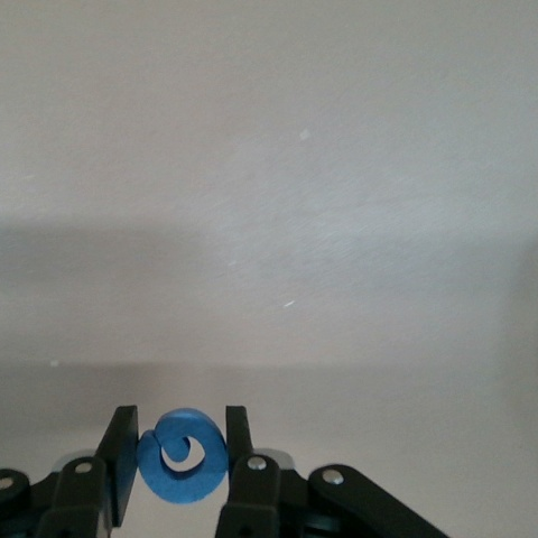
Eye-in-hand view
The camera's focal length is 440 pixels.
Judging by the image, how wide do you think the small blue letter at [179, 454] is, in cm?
Close to 3.1 centimetres.
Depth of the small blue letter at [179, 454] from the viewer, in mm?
That's 151 millimetres.
